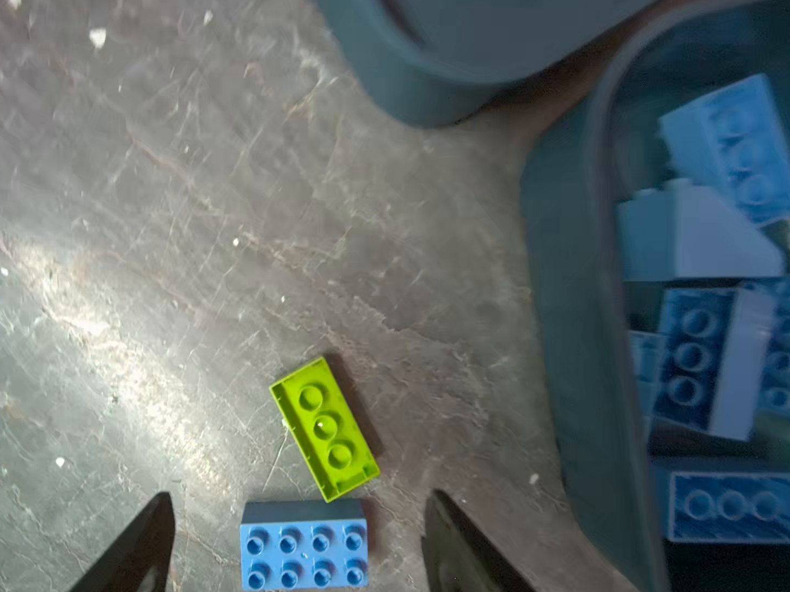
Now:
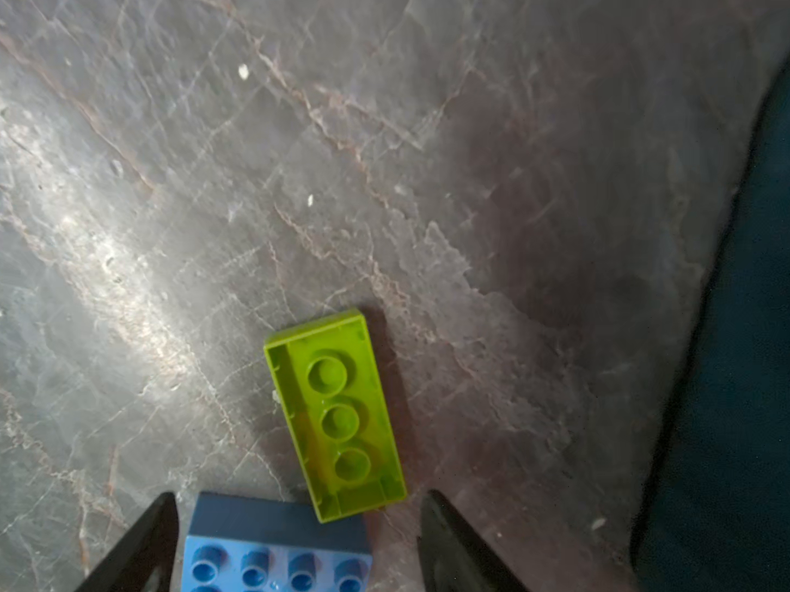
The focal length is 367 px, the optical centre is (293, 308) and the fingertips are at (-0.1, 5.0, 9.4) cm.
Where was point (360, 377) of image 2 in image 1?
[331, 396]
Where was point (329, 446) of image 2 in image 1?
[321, 446]
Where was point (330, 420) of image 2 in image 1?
[318, 428]
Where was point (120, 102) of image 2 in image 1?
[174, 270]
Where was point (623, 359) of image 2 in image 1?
[502, 354]
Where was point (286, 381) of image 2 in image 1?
[285, 406]
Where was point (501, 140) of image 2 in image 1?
[381, 244]
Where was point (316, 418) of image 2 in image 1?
[309, 428]
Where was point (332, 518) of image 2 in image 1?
[334, 498]
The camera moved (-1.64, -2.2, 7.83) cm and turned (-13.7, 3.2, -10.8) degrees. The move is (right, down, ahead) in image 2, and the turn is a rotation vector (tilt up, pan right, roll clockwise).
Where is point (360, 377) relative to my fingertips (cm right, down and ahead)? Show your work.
Match in image 1: (331, 396)
Lens distortion: small
Without the rotation = (331, 396) rotated by (13.7, -3.2, 10.8) degrees = (301, 310)
Parallax in y = 310 − 377 = -67 px
Pixels from centre = 310 − 308 = 2 px
Depth = (focal length × move down − pixels from centre × move ahead) ÷ parallax = (367 × (-2.2) − 2 × 7.83) ÷ (-67) = (-807.4 − 15.66) ÷ (-67) = -823.06 ÷ (-67) = 12.3 cm
Right of the camera = (x − centre x) × depth ÷ focal length = (360 − 293) × 12.3 ÷ 367 = 2.2 cm
Down from the camera = (y − centre y) × depth ÷ focal length = (377 − 308) × 12.3 ÷ 367 = 2.3 cm
Offset = (right, down, depth) − fingertips = (2.2, 2.3, 12.3) − (-0.1, 5.0, 9.4) = (2.3, -2.7, 2.9) cm
Between the fingers? no
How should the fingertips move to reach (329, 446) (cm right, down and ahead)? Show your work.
Match in image 1: (321, 446)
Lens distortion: small
Without the rotation = (321, 446) rotated by (13.7, -3.2, 10.8) degrees = (283, 354)
Parallax in y = 354 − 446 = -92 px
Pixels from centre = 354 − 308 = 46 px
Depth = (focal length × move down − pixels from centre × move ahead) ÷ parallax = (367 × (-2.2) − 46 × 7.83) ÷ (-92) = (-807.4 − 360.18) ÷ (-92) = -1167.58 ÷ (-92) = 12.7 cm
Right of the camera ≈ 1.3 cm
Down from the camera ≈ 4.5 cm
Offset = (right, down, depth) − fingertips = (1.3, 4.5, 12.7) − (-0.1, 5.0, 9.4) = (1.4, -0.5, 3.3) cm
Between the fingers? no
